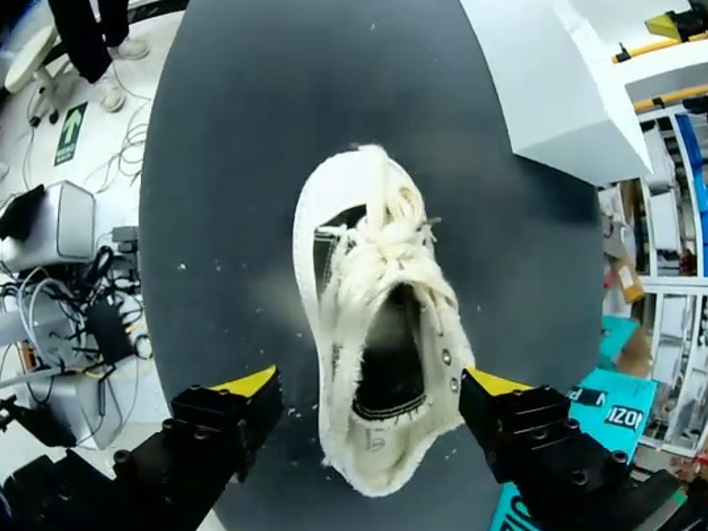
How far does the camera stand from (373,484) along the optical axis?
0.580 ft

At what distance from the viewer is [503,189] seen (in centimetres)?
27.6

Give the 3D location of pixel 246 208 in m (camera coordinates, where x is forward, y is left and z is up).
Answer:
(0.191, 0.079, 0.042)

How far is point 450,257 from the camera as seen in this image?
24.8 centimetres

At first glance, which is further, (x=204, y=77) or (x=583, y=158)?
(x=583, y=158)

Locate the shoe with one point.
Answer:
[380,319]

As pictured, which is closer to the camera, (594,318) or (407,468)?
(407,468)

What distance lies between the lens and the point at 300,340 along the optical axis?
7.96 inches

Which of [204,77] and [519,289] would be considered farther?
[519,289]

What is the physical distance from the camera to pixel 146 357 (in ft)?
2.22

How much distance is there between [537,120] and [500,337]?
0.844 feet

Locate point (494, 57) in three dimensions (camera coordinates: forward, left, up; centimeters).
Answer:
(26.8, -18.5, 29.2)

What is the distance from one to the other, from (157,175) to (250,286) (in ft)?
0.38

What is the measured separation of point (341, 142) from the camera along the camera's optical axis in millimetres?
214

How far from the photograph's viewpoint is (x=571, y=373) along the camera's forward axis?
334mm

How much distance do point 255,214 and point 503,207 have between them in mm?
253

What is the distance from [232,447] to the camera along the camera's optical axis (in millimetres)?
64

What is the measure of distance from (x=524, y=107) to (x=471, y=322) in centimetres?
26.5
